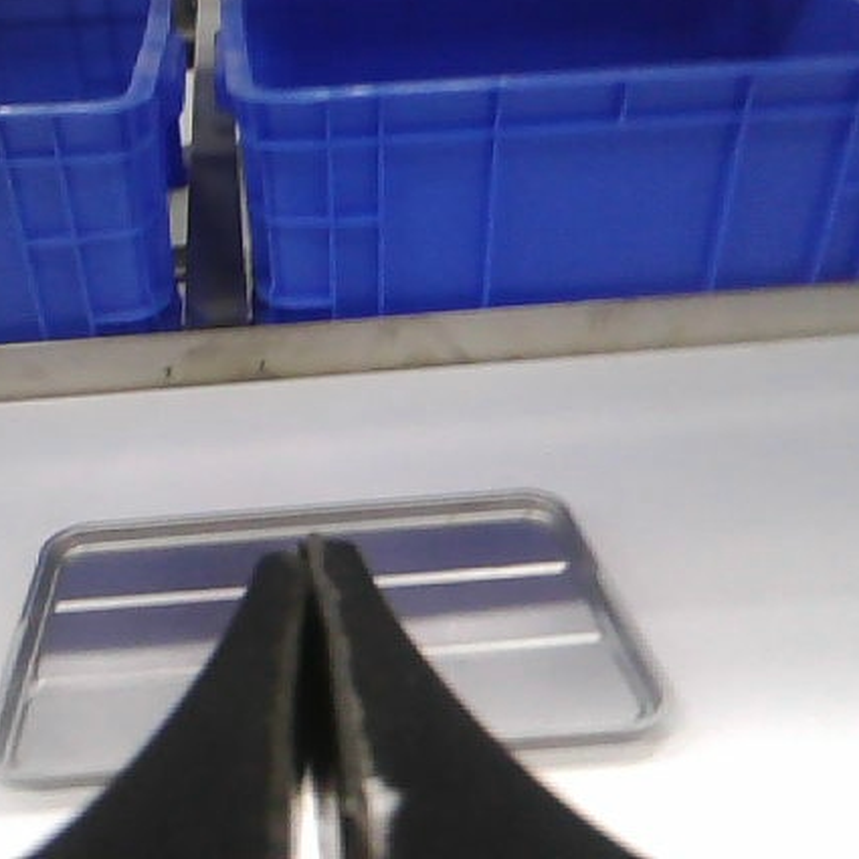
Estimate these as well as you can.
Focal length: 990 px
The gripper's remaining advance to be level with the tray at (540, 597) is 23.2 centimetres.
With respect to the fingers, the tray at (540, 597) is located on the right.
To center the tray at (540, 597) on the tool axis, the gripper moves 9.5 centimetres right and 15.6 centimetres down.
